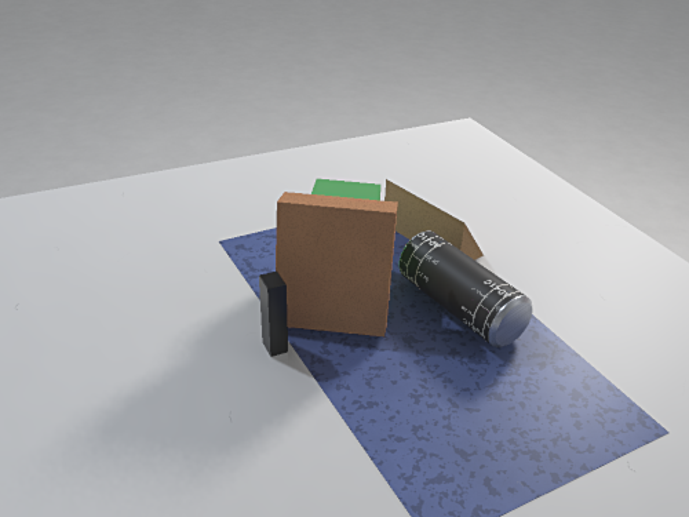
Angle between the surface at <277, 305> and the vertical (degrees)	0 degrees
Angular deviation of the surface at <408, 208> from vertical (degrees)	0 degrees
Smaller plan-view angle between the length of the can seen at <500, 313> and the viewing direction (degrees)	36 degrees
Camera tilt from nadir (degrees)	56 degrees
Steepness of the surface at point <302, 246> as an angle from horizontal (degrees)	76 degrees
